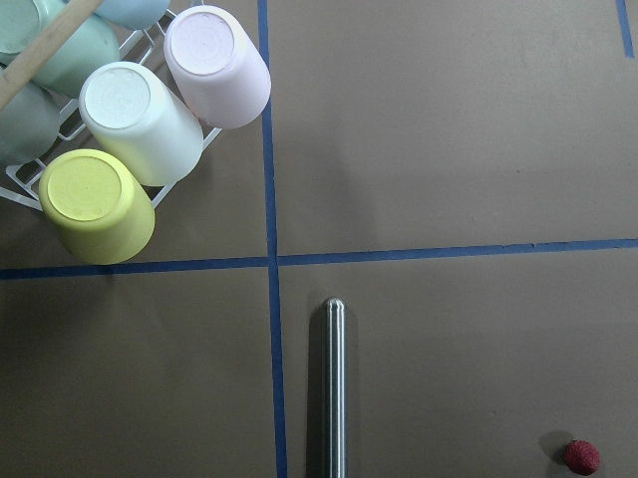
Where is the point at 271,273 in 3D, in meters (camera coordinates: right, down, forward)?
(-0.047, 0.031, 0.455)

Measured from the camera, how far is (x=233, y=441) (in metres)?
0.432

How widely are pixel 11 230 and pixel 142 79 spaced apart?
0.245 m

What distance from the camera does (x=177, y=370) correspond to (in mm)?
437

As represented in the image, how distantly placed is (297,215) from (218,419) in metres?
0.208

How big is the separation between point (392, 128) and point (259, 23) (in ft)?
0.588

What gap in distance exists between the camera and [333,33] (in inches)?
19.39

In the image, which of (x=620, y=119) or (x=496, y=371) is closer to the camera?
(x=496, y=371)

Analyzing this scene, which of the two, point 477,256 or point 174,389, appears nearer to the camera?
point 174,389

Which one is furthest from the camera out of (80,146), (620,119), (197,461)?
(620,119)

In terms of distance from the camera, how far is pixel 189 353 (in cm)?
44.0

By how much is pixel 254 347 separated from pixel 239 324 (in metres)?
0.026

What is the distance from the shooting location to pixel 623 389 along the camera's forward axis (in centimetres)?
45.7

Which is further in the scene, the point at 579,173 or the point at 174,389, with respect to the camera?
the point at 579,173

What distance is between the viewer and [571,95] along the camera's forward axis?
49.8 centimetres

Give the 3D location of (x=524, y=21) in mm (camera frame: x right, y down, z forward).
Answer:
(225, -242, 507)

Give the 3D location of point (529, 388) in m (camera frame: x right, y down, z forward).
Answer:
(0.206, 0.144, 0.453)

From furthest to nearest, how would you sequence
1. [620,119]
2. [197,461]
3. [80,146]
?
1. [620,119]
2. [80,146]
3. [197,461]

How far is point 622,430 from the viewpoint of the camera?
1.482 feet

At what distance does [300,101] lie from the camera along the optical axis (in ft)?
1.576

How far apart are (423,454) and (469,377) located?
8.5 cm

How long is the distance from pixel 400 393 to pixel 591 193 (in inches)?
11.34

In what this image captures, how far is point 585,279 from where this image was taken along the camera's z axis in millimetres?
471
